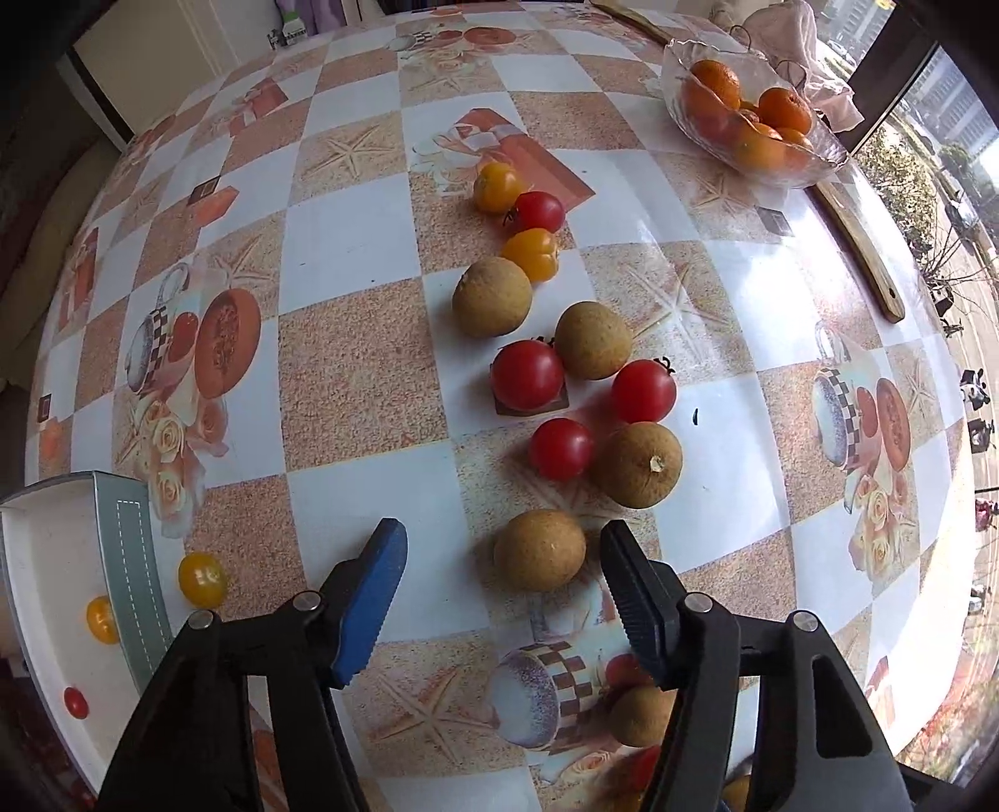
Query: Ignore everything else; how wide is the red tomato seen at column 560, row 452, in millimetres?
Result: Maybe 19 millimetres.
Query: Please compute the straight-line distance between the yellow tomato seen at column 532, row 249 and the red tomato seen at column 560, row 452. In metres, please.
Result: Approximately 0.070 metres.
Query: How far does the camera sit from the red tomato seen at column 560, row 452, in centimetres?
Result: Looks like 11.3 centimetres.
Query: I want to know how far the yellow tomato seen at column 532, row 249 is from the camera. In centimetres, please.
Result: Somewhere near 12.4 centimetres.
